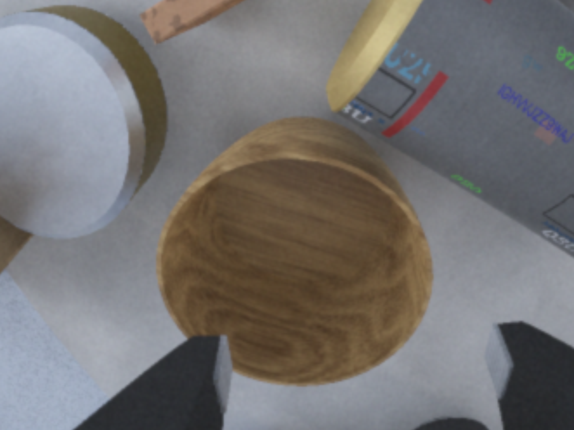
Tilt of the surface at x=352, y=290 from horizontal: 82 degrees
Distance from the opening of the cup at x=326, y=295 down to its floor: 5.5 cm
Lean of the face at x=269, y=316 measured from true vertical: 7 degrees
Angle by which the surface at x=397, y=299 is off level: 85 degrees
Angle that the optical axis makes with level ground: 63 degrees
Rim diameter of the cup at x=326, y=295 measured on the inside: 8.0 cm
